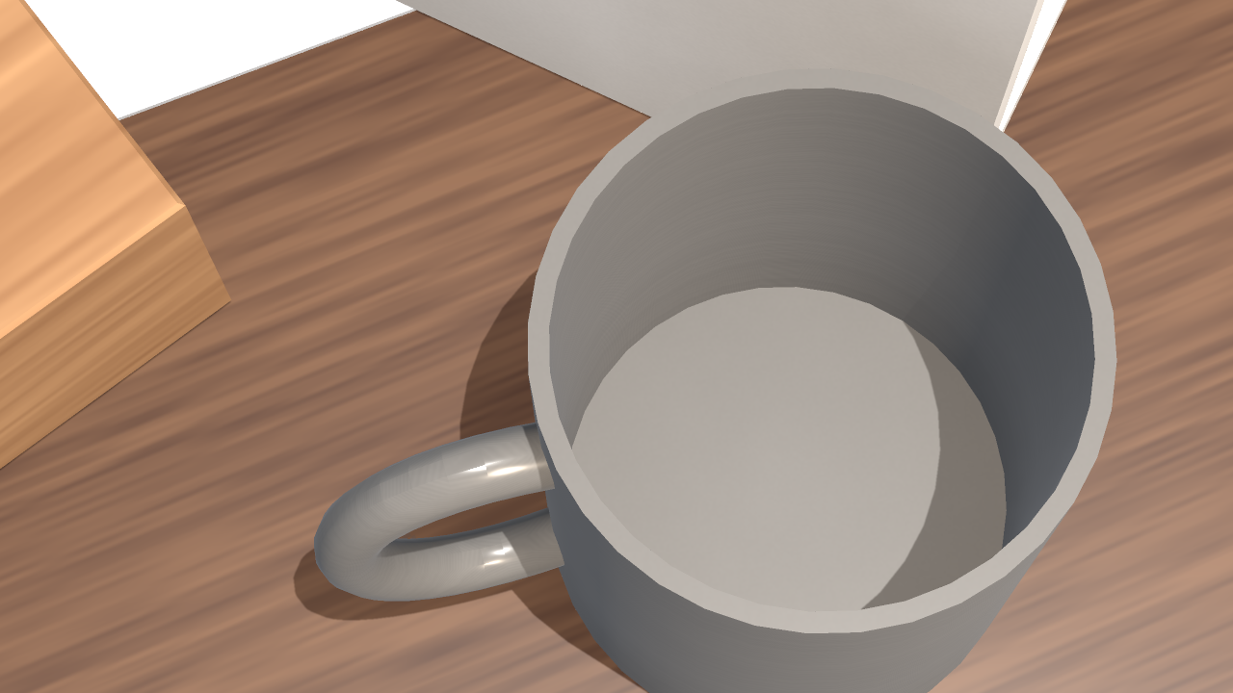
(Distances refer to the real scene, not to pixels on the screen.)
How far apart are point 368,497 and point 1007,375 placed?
11.5cm

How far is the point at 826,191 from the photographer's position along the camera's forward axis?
0.433 metres

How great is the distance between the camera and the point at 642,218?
418 millimetres

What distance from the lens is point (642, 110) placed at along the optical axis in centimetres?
49.4

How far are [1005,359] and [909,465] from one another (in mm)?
35

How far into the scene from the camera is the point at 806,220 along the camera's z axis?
44.8cm

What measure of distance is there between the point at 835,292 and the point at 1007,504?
0.157 ft

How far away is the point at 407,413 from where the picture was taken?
18.95 inches

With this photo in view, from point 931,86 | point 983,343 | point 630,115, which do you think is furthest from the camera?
point 630,115

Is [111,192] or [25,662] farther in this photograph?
[25,662]

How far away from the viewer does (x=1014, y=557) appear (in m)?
0.372

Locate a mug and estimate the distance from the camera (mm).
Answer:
(779,397), 477 mm

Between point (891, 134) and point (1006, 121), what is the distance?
8.6 cm

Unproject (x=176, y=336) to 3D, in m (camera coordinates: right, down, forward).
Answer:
(-0.077, -0.002, 0.482)

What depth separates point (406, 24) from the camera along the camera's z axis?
0.502m

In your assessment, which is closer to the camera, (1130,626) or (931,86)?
(931,86)

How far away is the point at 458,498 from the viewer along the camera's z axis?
0.390 metres

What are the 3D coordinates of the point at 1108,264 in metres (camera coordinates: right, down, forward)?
(0.087, -0.015, 0.488)
